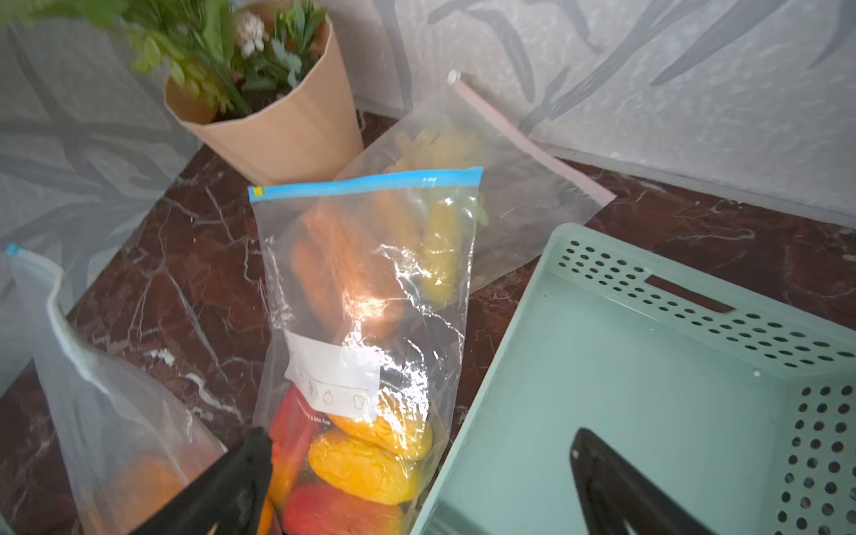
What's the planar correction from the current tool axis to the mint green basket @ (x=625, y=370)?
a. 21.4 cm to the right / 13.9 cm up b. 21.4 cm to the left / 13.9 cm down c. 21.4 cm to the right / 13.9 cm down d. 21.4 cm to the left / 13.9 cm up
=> c
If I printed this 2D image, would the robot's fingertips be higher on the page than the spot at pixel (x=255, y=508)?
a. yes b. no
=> a
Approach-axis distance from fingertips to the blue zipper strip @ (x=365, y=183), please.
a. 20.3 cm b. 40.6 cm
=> a
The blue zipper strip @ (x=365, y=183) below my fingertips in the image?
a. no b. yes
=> a
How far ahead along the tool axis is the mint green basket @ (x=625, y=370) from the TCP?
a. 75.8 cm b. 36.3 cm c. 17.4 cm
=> c
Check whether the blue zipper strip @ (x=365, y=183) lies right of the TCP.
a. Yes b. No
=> b
